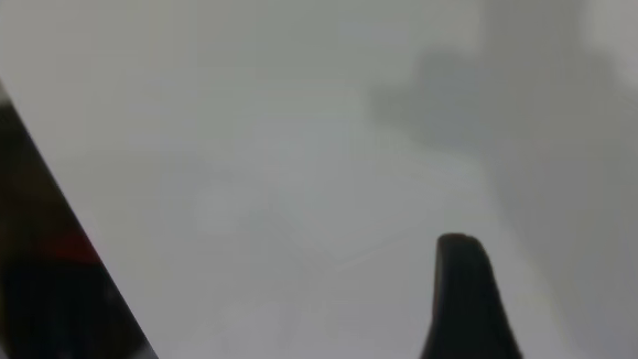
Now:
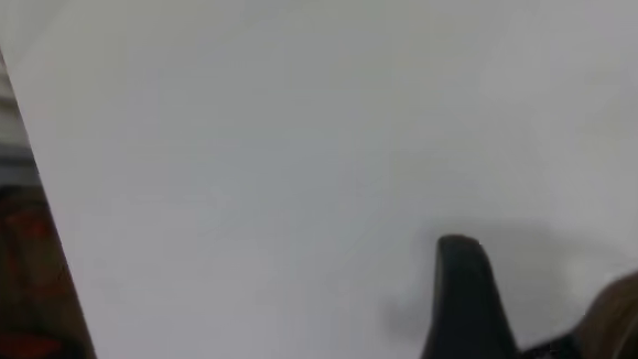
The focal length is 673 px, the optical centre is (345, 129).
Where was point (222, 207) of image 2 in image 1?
[314, 213]
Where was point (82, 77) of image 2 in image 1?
[83, 36]
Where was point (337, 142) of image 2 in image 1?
[479, 122]
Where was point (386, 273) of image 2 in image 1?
[563, 302]
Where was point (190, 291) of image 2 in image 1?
[285, 318]
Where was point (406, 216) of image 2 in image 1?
[592, 227]
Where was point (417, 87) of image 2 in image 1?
[609, 33]
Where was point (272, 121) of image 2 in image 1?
[374, 93]
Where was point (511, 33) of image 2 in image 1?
out of view
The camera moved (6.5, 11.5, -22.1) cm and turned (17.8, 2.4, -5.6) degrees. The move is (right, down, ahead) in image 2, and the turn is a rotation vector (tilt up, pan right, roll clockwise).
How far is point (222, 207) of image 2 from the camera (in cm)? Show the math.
Same point in image 1: (314, 213)
Lens distortion: small
Without the rotation = (314, 213) rotated by (-17.8, -2.4, 5.6) degrees = (261, 437)
Shift in y = 437 - 207 = 230 px
Pixels from centre = 437 - 129 = 308 px
Depth = (focal length × move down - pixels from centre × move ahead) / shift = (673 × 11.5 - 308 × (-22.1)) / 230 = (7739.5 - (-6806.8)) / 230 = 14546.3 / 230 = 63.2 cm
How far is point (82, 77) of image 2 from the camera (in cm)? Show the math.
Same point in image 1: (83, 36)
Lens distortion: small
Without the rotation = (83, 36) rotated by (-17.8, -2.4, 5.6) degrees = (50, 220)
Shift in y = 220 - 77 = 143 px
Pixels from centre = 220 - 129 = 91 px
Depth = (focal length × move down - pixels from centre × move ahead) / shift = (673 × 11.5 - 91 × (-22.1)) / 143 = (7739.5 - (-2011.1)) / 143 = 9750.6 / 143 = 68.2 cm
